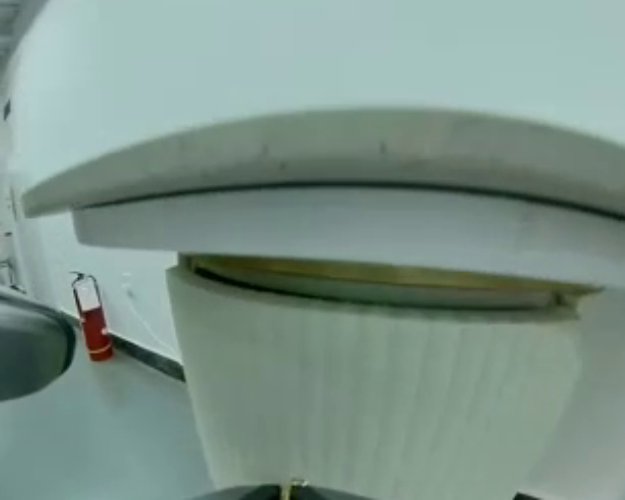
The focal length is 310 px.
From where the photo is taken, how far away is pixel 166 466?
2.451 ft

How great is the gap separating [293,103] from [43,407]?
1.516 m

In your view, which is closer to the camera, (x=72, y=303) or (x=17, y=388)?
(x=17, y=388)

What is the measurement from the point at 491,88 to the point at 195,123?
0.765 metres

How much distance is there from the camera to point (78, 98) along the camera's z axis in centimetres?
127.1

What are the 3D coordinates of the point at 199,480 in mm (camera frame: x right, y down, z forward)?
(-343, 671, 706)

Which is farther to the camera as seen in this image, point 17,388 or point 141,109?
point 141,109

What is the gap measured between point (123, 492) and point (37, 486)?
0.332m

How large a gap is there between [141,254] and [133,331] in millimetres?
465

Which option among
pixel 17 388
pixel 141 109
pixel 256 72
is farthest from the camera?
pixel 141 109

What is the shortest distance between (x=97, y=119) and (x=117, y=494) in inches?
58.19

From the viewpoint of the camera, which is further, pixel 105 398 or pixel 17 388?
pixel 105 398

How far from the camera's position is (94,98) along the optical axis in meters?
1.188

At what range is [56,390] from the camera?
1.069 metres

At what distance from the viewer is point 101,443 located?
31.66 inches

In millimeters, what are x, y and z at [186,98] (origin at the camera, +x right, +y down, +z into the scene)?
(-368, -476, 906)

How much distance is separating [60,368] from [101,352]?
172.3 centimetres

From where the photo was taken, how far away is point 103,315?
1398 millimetres

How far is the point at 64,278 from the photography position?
1776mm

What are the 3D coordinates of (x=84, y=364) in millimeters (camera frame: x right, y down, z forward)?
(-1214, 538, 1308)

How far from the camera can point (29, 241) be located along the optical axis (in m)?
2.152

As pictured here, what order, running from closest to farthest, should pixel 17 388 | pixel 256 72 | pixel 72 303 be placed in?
1. pixel 17 388
2. pixel 256 72
3. pixel 72 303

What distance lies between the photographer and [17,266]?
104.11 inches
